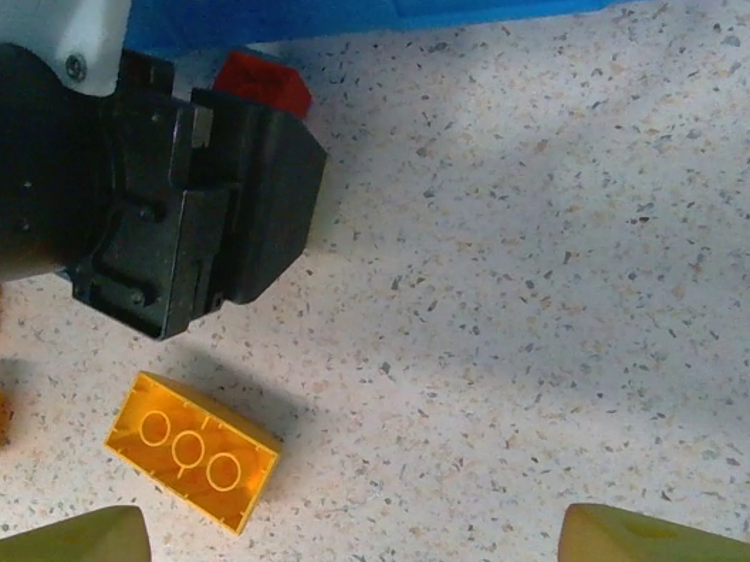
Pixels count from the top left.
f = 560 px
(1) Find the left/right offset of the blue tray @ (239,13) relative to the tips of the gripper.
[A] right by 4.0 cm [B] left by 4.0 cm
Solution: [B] left by 4.0 cm
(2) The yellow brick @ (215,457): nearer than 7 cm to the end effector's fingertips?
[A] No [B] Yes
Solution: [A] No
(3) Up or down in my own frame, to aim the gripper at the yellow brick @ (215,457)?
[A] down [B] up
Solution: [A] down
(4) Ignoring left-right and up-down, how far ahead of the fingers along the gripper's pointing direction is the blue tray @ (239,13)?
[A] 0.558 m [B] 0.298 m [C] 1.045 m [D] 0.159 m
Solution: [D] 0.159 m
